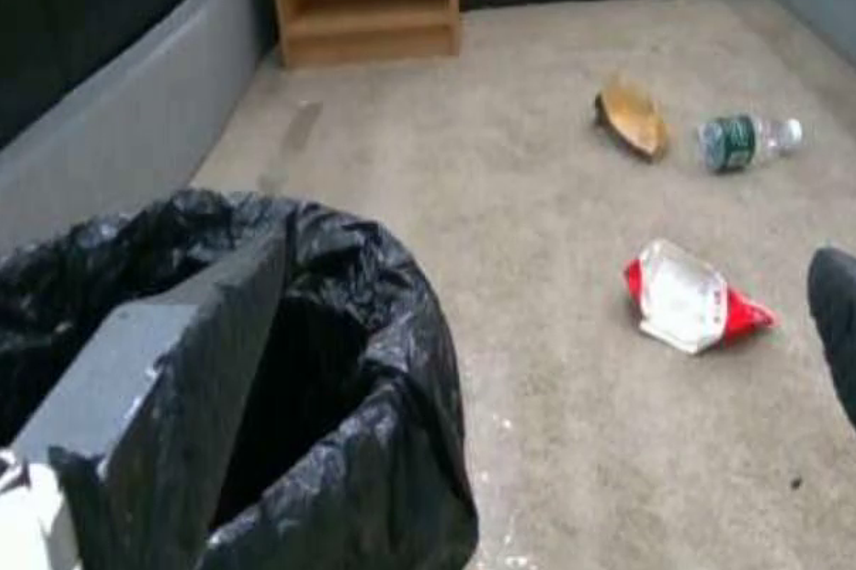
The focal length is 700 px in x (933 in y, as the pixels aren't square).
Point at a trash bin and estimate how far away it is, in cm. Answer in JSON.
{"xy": [366, 556], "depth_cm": 25.3}
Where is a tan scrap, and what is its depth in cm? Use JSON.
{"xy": [631, 116], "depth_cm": 114.9}
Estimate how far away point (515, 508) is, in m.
0.619
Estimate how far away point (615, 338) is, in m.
0.790
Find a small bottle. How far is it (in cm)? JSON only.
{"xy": [743, 141], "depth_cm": 104.8}
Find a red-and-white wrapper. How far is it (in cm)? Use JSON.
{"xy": [690, 297], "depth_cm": 76.1}
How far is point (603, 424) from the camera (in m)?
0.688
